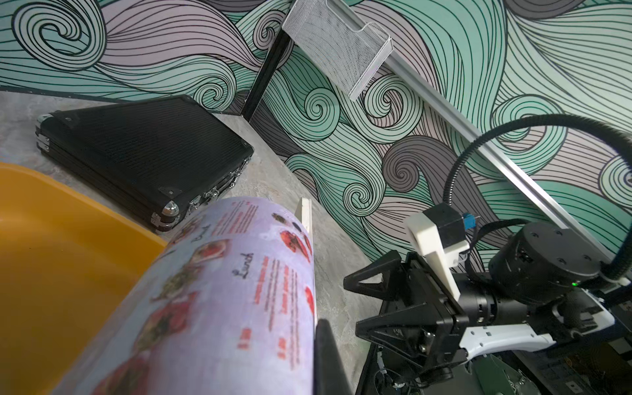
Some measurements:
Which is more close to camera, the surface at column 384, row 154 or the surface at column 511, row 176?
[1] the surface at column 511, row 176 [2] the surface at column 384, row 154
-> [1] the surface at column 511, row 176
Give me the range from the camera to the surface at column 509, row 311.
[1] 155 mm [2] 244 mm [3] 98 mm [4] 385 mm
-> [2] 244 mm
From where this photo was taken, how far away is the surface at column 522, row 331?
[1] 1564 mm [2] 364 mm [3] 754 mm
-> [2] 364 mm
